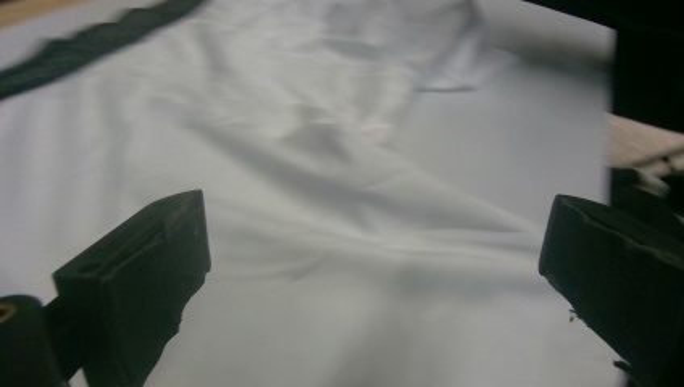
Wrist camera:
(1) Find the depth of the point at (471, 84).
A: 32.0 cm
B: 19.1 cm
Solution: A: 32.0 cm
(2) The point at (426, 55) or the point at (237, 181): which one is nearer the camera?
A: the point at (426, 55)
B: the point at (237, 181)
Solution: B: the point at (237, 181)
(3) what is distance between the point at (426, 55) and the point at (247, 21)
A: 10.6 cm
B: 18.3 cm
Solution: B: 18.3 cm
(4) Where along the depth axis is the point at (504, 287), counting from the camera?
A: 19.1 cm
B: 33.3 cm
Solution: A: 19.1 cm
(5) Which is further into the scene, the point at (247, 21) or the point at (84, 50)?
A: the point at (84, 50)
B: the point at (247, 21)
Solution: B: the point at (247, 21)
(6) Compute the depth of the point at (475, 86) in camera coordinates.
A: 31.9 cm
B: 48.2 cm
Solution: A: 31.9 cm
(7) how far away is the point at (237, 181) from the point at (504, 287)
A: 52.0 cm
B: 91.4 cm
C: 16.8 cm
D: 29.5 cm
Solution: C: 16.8 cm
